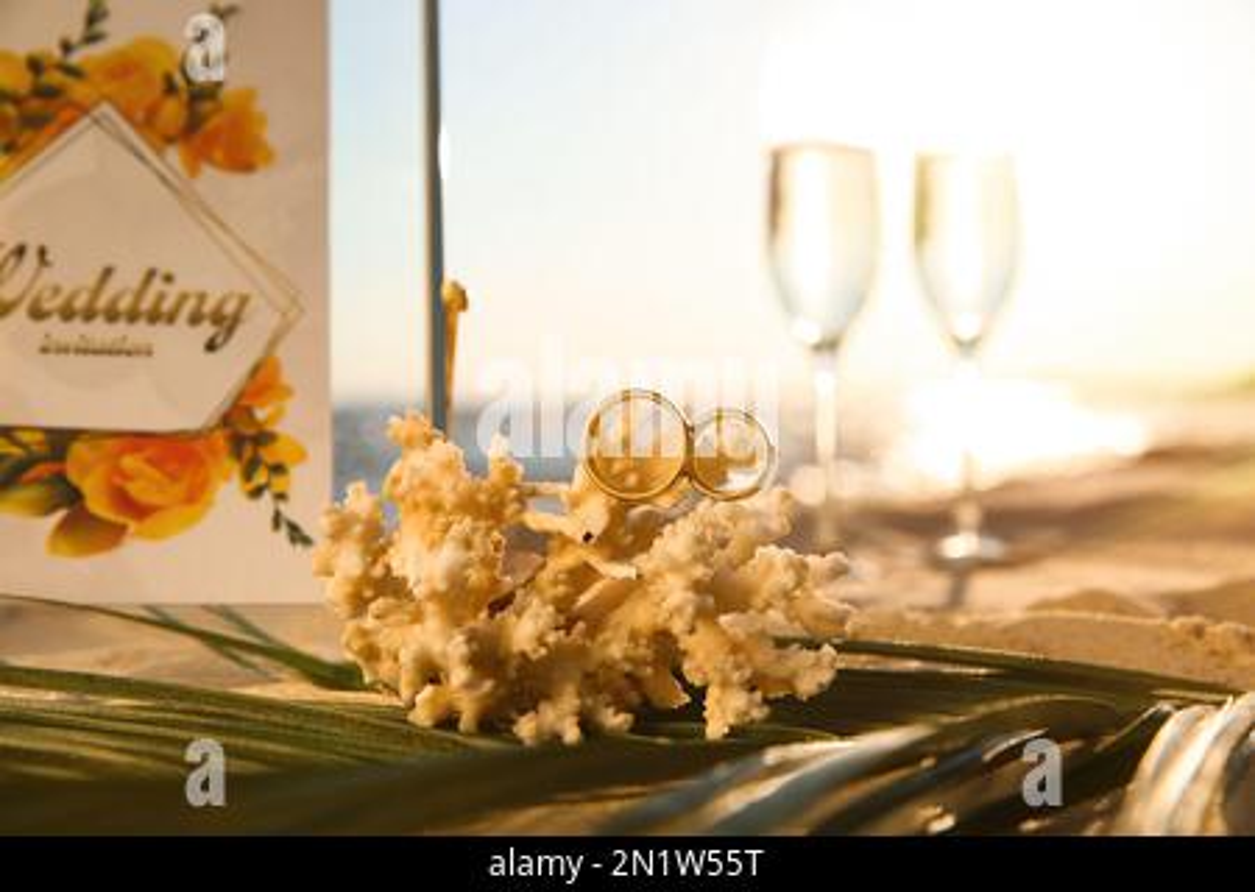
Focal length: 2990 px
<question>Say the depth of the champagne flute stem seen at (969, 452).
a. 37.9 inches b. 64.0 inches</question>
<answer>b</answer>
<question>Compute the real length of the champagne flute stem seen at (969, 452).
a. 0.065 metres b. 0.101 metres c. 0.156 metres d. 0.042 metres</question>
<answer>b</answer>
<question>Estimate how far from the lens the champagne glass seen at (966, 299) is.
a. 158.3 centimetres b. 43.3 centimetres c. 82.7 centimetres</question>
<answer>a</answer>
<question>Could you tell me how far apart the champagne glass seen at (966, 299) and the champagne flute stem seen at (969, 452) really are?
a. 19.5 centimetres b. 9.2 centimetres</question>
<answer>b</answer>
